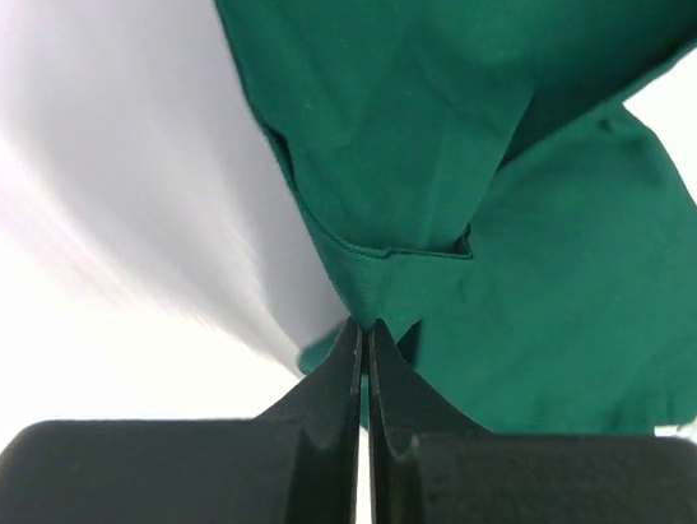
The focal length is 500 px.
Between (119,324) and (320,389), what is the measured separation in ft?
0.609

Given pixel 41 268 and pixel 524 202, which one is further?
pixel 524 202

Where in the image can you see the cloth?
(488, 148)

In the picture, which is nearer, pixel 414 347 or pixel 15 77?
pixel 15 77

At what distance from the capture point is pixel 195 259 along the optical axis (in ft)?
0.834

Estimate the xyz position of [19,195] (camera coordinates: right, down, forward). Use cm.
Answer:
(-14.2, -2.9, 21.9)

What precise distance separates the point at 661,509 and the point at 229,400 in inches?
10.53

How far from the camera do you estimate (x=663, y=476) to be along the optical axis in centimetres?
3.0

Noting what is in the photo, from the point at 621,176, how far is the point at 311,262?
0.643ft

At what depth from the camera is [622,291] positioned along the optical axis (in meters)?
0.308

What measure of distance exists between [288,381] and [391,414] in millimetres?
216

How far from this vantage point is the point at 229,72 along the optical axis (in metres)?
0.242

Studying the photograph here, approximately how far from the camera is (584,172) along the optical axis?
0.954 ft

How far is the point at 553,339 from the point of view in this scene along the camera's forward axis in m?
0.295

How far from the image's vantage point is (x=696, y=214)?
1.066 ft

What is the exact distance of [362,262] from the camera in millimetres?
133

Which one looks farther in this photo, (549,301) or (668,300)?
(668,300)

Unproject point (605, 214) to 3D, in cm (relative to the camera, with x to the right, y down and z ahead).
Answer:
(15.7, -2.9, 29.5)
